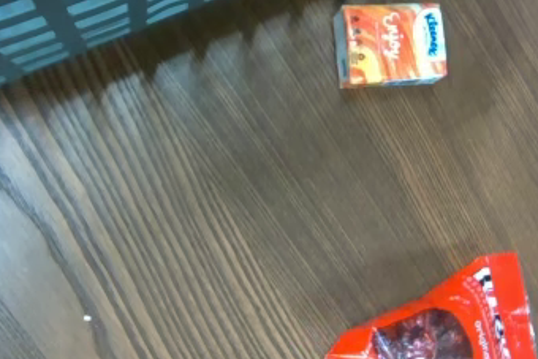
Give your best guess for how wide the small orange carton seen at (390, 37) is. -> approx. 5.3 centimetres
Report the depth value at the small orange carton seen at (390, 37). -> approx. 35.0 centimetres
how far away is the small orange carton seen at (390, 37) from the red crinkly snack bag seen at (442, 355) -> approx. 21.8 centimetres
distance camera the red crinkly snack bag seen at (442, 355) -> approx. 34.3 centimetres
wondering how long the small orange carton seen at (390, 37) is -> approx. 7.6 centimetres
